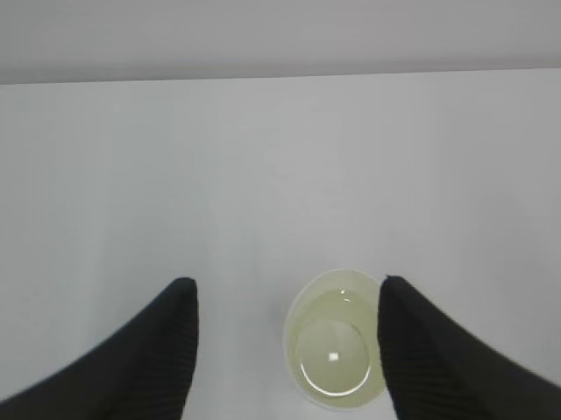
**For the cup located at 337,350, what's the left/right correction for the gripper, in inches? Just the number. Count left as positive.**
-1.5

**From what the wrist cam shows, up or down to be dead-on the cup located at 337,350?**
down

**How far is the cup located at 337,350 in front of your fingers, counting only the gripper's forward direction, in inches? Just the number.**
6.0

